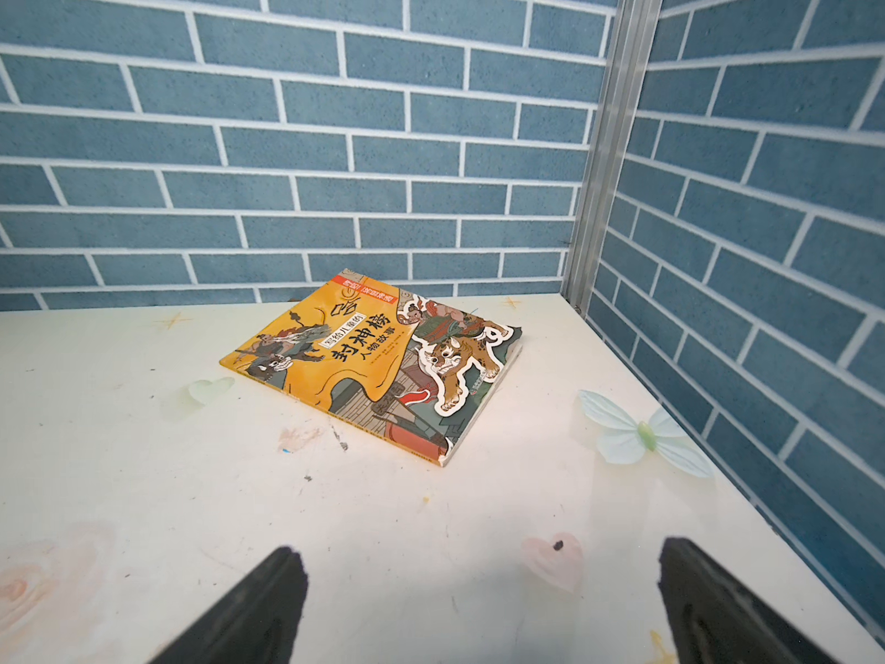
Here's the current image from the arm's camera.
Measured left/right from the fingertips, the yellow picture book sits 82 mm to the left.
Along where the gripper points, the separation between its tips and the yellow picture book is 234 mm.
